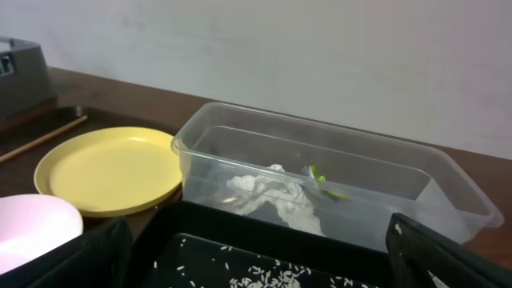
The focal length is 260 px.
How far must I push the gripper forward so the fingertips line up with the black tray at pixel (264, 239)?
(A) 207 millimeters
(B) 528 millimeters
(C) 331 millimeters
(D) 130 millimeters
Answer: D
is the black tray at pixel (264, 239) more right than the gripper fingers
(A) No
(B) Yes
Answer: B
